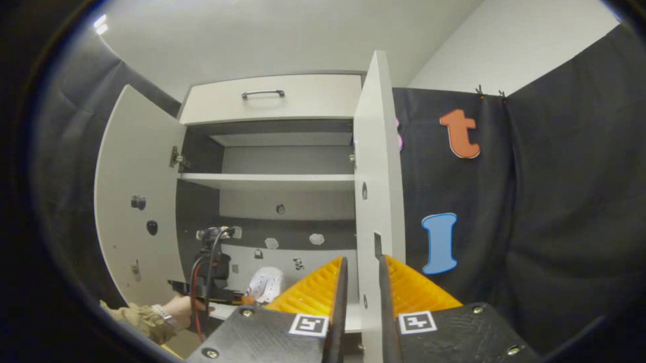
**Question:** The drawer at 273,98 and the shelf at 267,181: distance?
Options: 24.1 cm | 50.1 cm | 11.6 cm
**Answer:** 24.1 cm

**Question:** Is the drawer at 273,98 less than 28 cm out from the lens?
Options: No | Yes
**Answer:** No

**Question:** Judging from the image, how far is the spot at pixel 374,138 from the spot at pixel 355,233?
Options: 13.5 cm | 26.8 cm | 53.3 cm | 105.8 cm
**Answer:** 53.3 cm

